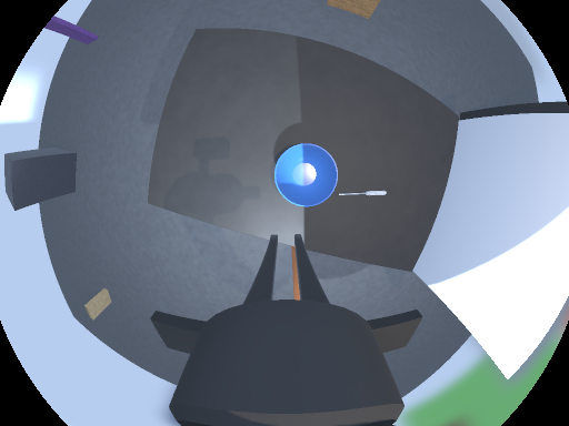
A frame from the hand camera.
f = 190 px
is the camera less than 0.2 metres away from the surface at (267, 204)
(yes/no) No.
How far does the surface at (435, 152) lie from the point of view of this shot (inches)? 17.1 inches or so.
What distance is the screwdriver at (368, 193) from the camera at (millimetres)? 462 millimetres, roughly.
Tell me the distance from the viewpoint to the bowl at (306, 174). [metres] I'd say 0.461 metres.
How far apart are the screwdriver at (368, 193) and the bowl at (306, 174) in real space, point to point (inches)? Roughly 6.8 inches.
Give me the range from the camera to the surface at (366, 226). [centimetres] Approximately 49.9 centimetres.
